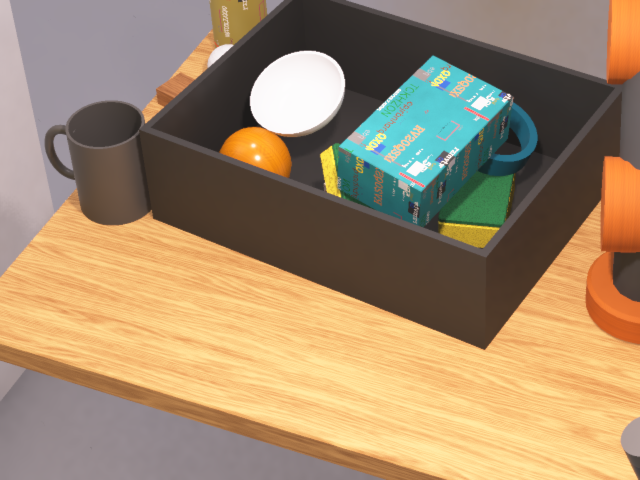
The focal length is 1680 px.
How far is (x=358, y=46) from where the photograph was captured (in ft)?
6.187

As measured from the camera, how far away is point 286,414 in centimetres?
156.5

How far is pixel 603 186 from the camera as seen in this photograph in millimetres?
1568

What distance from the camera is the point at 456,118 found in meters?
1.653

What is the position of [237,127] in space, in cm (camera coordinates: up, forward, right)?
(12.5, 186.0, -9.1)

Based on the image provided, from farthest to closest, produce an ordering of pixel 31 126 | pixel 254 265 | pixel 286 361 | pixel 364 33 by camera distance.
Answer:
pixel 31 126
pixel 364 33
pixel 254 265
pixel 286 361

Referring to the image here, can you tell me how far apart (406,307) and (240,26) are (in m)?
0.479

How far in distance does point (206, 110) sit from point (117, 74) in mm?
1337

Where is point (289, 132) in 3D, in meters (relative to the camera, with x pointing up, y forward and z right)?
(0.112, 1.754, -0.032)

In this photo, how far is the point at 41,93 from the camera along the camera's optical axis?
306.3cm

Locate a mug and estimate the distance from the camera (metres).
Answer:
[105,169], 1.733 metres

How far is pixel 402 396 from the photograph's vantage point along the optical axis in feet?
5.165

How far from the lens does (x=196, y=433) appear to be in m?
2.415

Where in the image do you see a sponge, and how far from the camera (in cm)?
[478,209], 170.9 cm

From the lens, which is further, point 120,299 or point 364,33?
point 364,33

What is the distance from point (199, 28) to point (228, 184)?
1557mm

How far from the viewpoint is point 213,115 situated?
71.19 inches

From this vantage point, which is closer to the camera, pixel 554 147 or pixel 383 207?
pixel 383 207

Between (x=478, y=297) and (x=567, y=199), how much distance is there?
17.1 cm
